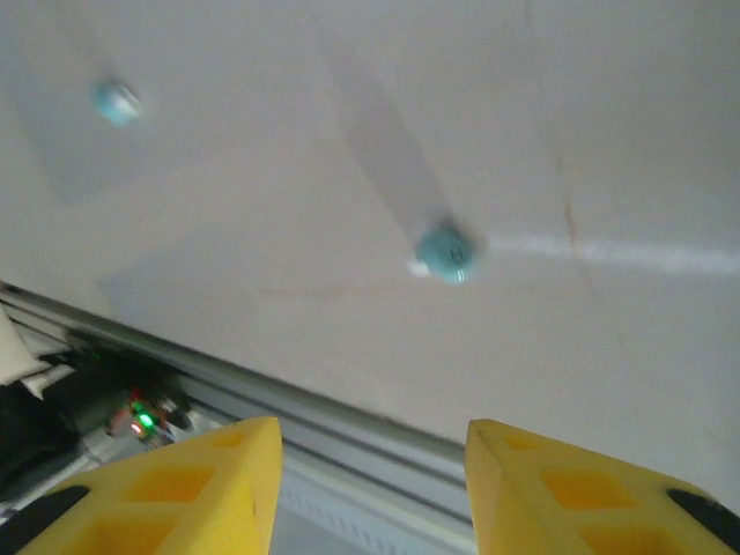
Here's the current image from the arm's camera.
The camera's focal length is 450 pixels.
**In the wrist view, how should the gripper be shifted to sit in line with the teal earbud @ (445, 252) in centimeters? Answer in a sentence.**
The planar move that aligns the end effector with the teal earbud @ (445, 252) is 2.6 cm to the right and 0.6 cm up.

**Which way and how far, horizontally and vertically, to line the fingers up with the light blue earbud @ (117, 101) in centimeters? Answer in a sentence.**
Relative to where the gripper currently aims, the light blue earbud @ (117, 101) lies 13.4 cm to the left and 5.0 cm up.

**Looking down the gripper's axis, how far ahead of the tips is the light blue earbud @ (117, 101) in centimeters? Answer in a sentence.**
To be level with the light blue earbud @ (117, 101), the gripper must still advance 18.1 cm.

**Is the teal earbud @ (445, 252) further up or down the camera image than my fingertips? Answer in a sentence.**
The teal earbud @ (445, 252) is further up in the camera image.

